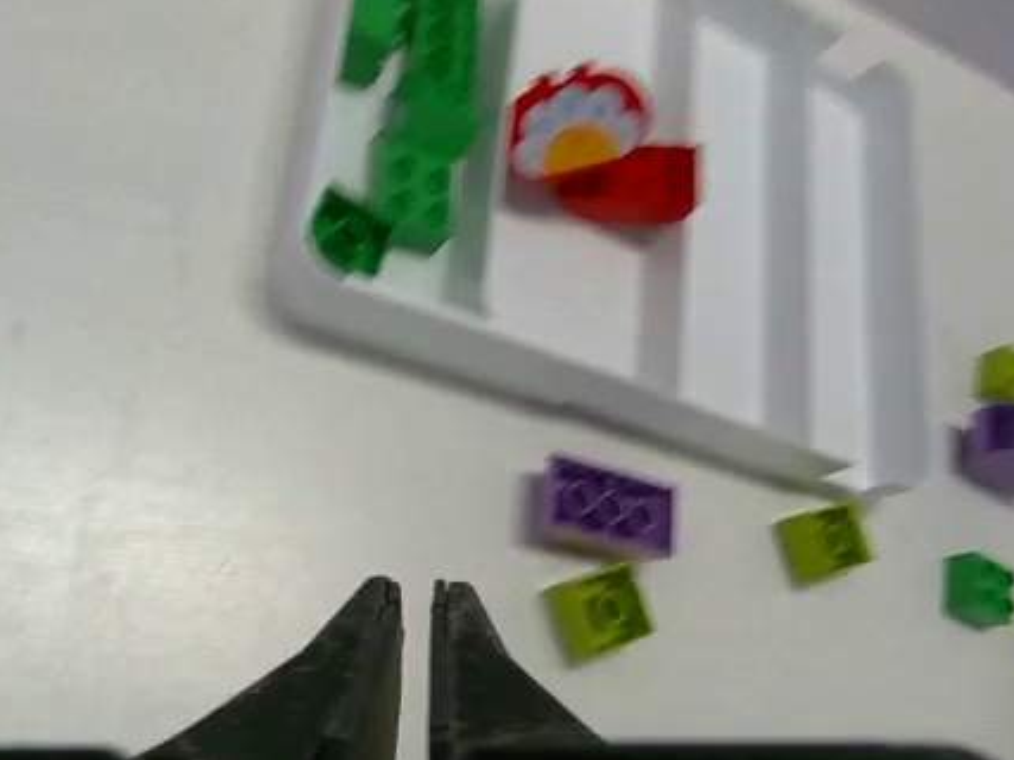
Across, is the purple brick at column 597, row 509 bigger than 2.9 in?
Nope

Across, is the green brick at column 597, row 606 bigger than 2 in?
Nope

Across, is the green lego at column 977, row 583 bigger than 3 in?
Nope

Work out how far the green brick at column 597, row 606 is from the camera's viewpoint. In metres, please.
0.376 m, roughly.

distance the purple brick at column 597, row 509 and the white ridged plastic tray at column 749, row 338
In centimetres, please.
I'd say 15.8 cm.

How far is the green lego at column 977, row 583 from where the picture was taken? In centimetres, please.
It's roughly 49.5 cm from the lens.

